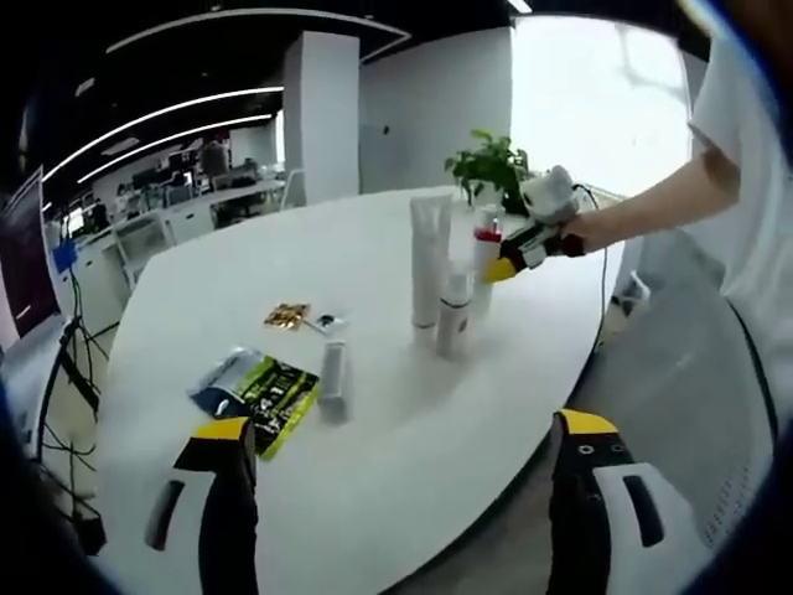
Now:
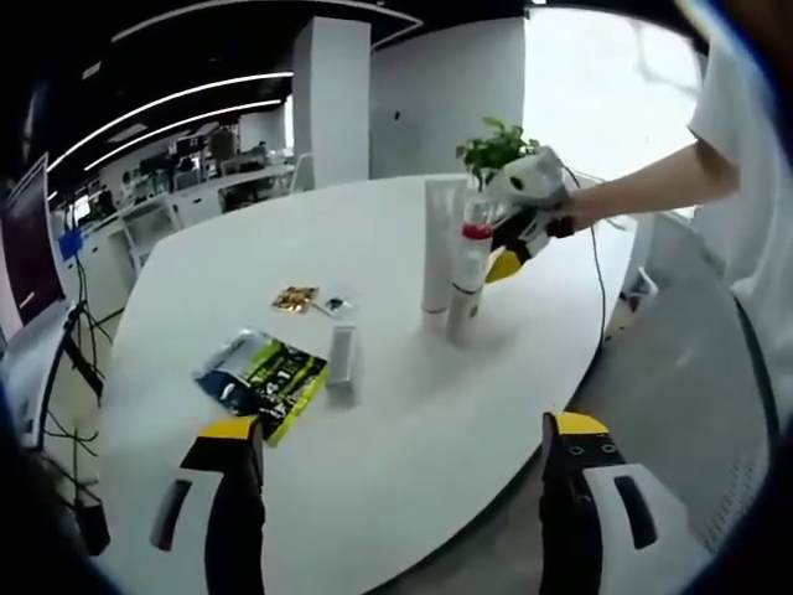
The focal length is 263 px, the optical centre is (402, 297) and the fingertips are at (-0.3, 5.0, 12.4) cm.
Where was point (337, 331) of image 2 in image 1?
[329, 348]
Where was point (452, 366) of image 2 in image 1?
[444, 379]
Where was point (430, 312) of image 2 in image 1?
[420, 327]
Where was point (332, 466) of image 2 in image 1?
[326, 480]
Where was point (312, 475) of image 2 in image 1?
[307, 488]
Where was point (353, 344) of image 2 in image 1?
[343, 360]
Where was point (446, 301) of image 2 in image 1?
[435, 316]
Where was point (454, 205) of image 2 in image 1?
[440, 220]
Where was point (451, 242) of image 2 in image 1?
[438, 257]
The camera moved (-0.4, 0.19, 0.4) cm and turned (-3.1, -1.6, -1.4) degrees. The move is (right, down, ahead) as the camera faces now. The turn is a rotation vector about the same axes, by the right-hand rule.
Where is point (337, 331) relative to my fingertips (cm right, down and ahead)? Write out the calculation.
Match in image 1: (329, 348)
Lens distortion: small
Without the rotation = (329, 348) rotated by (3.1, 1.6, 1.4) degrees = (336, 331)
Disparity in x = 336 − 337 = -1 px, too small to triangulate
Depth ≈ 29.8 cm
Right of the camera ≈ -7.5 cm
Down from the camera ≈ 4.0 cm
Offset = (right, down, depth) − fingertips = (-7.5, 4.0, 29.8) − (-0.3, 5.0, 12.4) = (-7.2, -1.0, 17.4) cm
Between the fingers? no
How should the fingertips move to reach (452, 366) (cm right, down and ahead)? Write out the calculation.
Match in image 1: (444, 379)
Lens distortion: small
Without the rotation = (444, 379) rotated by (3.1, 1.6, 1.4) degrees = (449, 365)
Disparity in x = 449 − 452 = -3 px, too small to triangulate
Depth ≈ 29.4 cm
Right of the camera ≈ 5.9 cm
Down from the camera ≈ 8.0 cm
Offset = (right, down, depth) − fingertips = (5.9, 8.0, 29.4) − (-0.3, 5.0, 12.4) = (6.2, 3.0, 17.0) cm
Between the fingers? no
